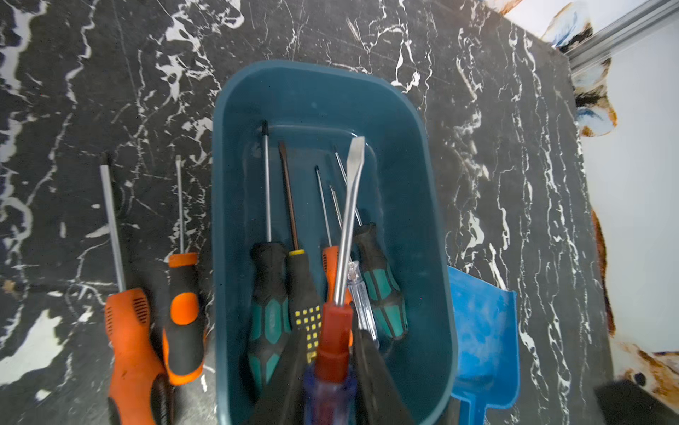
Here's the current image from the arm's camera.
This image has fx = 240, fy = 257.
**Quick one: the spot at (179,94) nearer the lens than the spot at (565,242)?
A: No
B: Yes**
B: Yes

**Can you tell if the spot at (293,254) is more than 29 cm away from the camera?
A: Yes
B: No**
B: No

**What depth does the camera see the spot at (134,108) at?
A: 12.6 cm
B: 18.9 cm**
B: 18.9 cm

**From the camera's point of view, is the spot at (133,295) or the spot at (117,83) farther away?
A: the spot at (133,295)
B: the spot at (117,83)**
B: the spot at (117,83)

**9.3 cm — is the spot at (404,256) closer than that to the camera?
A: No
B: Yes**
A: No

**Next, the distance between the spot at (404,256) and the spot at (565,242).
A: 63.1 cm
B: 29.7 cm**
B: 29.7 cm

**Q: distance between the spot at (117,83) and the spot at (133,295)?
A: 10.1 cm
B: 15.5 cm**
B: 15.5 cm

